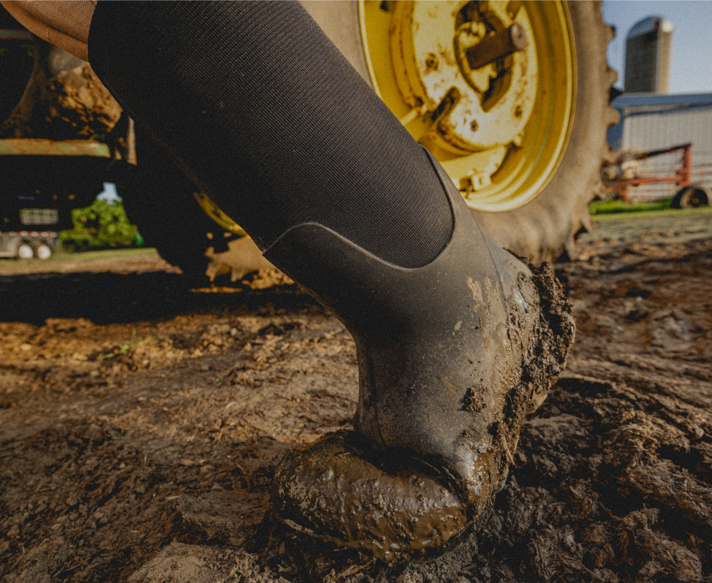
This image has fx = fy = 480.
the black rubber boot depth estimate: 35.1 centimetres
